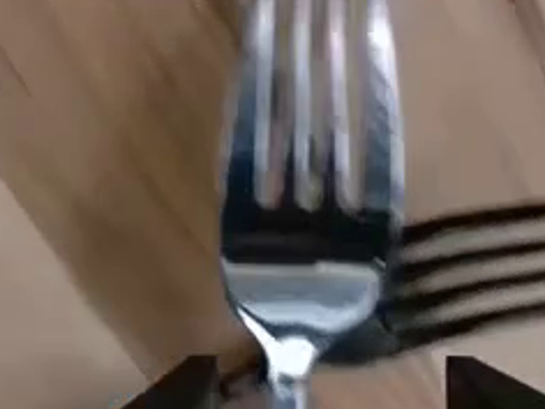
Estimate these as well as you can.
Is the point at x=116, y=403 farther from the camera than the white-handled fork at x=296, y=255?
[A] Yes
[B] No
A
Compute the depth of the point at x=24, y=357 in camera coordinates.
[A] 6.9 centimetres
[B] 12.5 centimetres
B
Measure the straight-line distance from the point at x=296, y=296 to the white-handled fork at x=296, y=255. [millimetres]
7 millimetres.
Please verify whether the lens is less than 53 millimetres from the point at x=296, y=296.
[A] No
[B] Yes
A
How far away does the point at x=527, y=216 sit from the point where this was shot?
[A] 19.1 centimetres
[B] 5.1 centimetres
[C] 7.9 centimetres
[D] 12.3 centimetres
D
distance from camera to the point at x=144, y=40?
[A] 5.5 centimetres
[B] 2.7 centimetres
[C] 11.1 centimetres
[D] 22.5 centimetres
C
